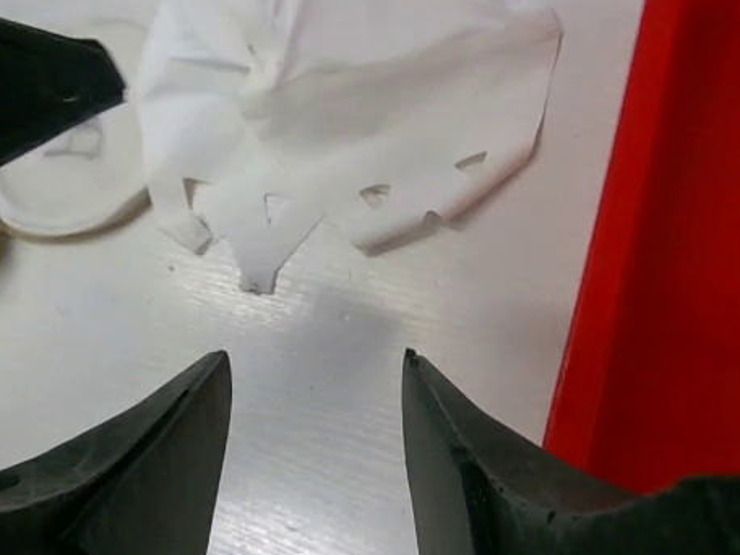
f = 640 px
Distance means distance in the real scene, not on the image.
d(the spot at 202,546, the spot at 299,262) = 0.239 meters
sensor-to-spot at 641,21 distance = 0.253 meters
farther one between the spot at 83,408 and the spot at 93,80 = the spot at 83,408
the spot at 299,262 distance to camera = 0.346 meters
